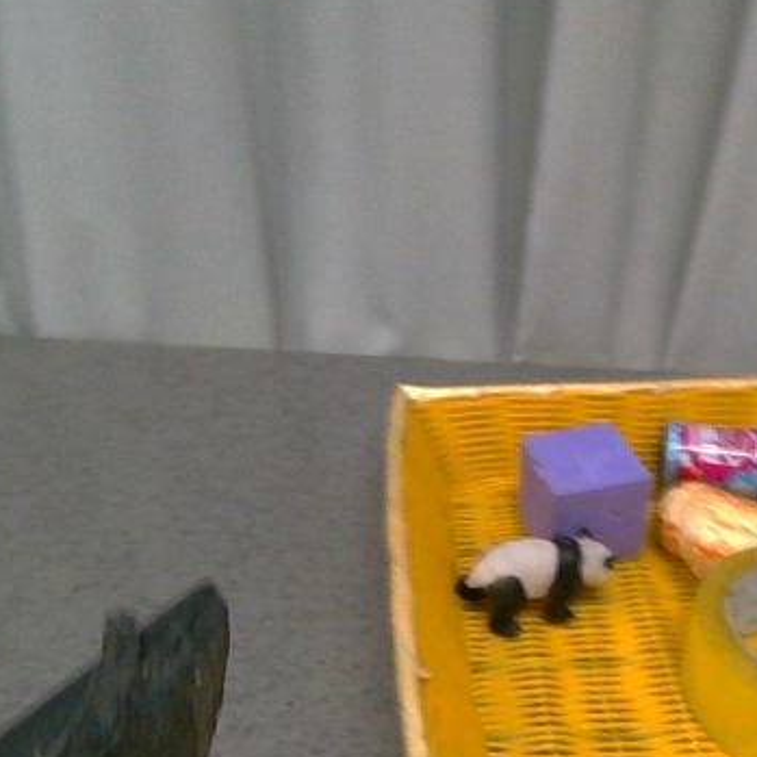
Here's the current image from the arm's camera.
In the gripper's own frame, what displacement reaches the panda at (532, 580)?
8mm to the right / 222mm down / 273mm forward
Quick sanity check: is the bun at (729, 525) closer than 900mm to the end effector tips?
Yes
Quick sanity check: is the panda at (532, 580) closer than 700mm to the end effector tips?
Yes
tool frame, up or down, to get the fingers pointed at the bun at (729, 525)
Down
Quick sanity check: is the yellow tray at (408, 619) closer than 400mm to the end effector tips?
Yes
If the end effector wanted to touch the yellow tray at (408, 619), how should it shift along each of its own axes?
49mm to the left / 191mm down / 208mm forward
